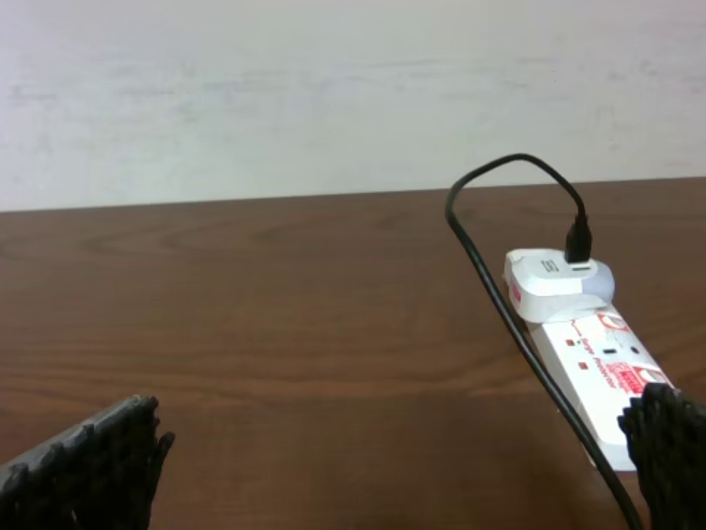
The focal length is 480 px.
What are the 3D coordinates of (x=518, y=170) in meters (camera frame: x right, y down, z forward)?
(0.215, -0.123, 0.605)

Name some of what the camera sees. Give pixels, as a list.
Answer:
- black cable (497, 299)

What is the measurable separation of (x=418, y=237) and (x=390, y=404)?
0.748 ft

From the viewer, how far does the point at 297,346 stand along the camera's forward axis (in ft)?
1.211

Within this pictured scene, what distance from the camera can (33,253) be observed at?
0.539 meters

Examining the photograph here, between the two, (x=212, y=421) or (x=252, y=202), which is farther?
(x=252, y=202)

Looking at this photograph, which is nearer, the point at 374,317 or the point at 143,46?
the point at 374,317

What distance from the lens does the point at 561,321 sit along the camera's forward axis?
1.078 ft

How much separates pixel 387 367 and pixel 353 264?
148 mm

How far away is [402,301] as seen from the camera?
409 millimetres

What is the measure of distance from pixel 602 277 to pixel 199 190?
0.485 m

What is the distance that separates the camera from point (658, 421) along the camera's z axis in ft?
0.265

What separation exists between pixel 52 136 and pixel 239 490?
515 millimetres

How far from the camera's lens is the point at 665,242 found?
459 millimetres

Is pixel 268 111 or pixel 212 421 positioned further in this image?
pixel 268 111

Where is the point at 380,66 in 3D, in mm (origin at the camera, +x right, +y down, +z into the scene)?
(32, -225, 540)

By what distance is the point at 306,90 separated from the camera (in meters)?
0.554

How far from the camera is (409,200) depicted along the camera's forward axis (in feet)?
1.918
